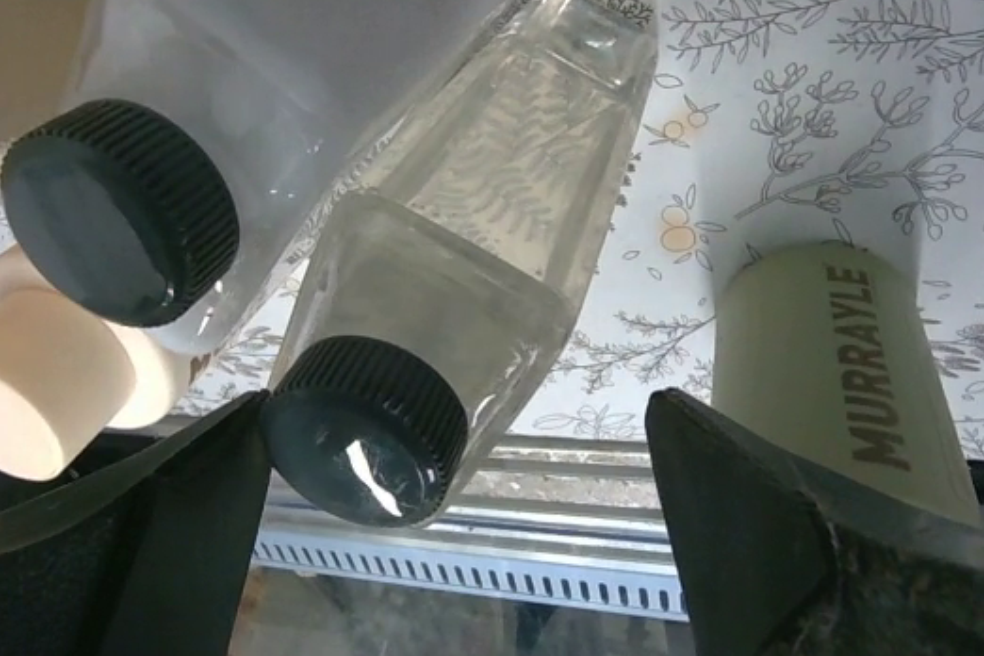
- Does the white bottle located at (261, 38) lie closer than 6 cm to the tips of the claw?
Options: No | Yes
- No
